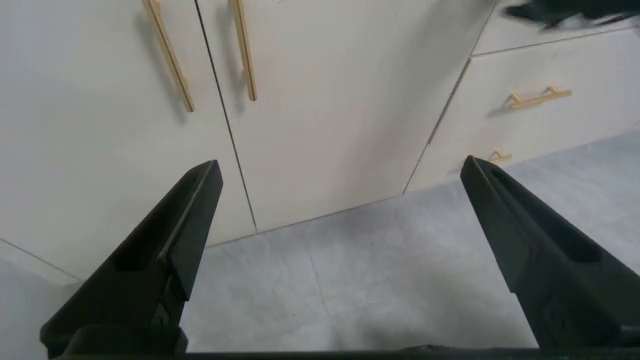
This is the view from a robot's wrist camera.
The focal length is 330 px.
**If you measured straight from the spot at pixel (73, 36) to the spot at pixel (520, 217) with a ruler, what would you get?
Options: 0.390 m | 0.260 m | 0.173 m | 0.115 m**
0.390 m

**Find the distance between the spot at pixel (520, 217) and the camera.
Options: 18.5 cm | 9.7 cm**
9.7 cm

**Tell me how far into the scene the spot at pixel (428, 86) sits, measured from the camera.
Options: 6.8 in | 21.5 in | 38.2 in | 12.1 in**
21.5 in

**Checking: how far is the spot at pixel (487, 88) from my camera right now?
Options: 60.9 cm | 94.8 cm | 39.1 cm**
60.9 cm

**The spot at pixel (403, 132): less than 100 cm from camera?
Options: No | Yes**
Yes

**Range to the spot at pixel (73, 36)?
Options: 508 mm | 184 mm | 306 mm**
306 mm

